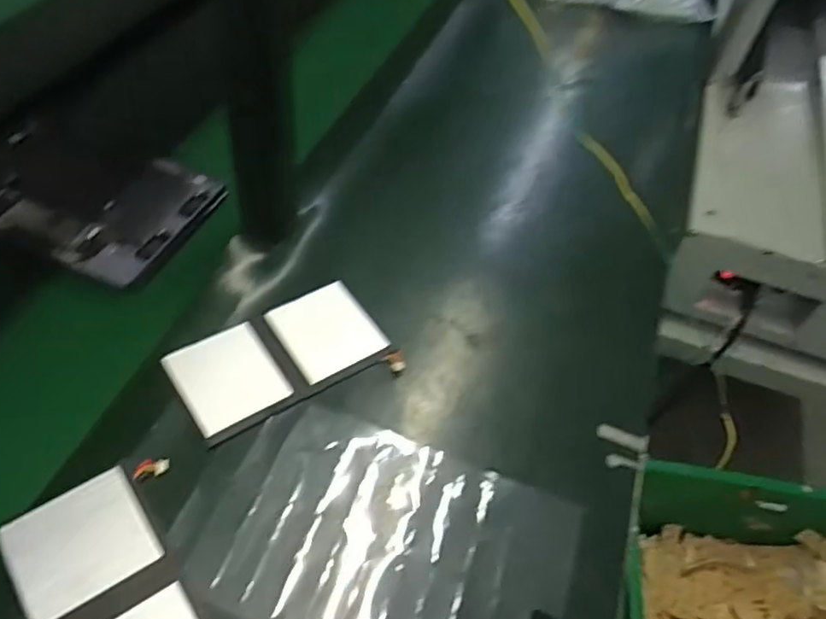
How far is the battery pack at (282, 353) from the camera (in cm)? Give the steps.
Edge pixels: (184, 405), (376, 324)
True size ≈ 17.3 cm
Size in pixels = √((376 − 184)² + (405 − 324)²) = 208 px
Focal length ≈ 630 px
Distance = focal length × true size ÷ size in pixels = 630 × 17.3 ÷ 208 = 52.4 cm
